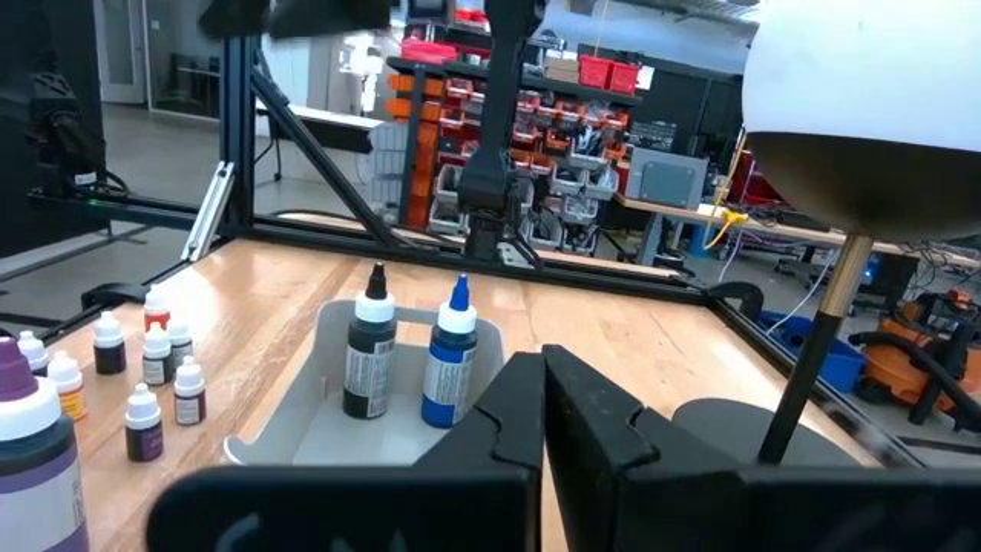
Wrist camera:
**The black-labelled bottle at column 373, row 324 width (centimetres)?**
3.1 cm.

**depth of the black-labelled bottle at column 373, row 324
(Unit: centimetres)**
35.0 cm.

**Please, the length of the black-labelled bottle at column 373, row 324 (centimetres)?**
11.9 cm.

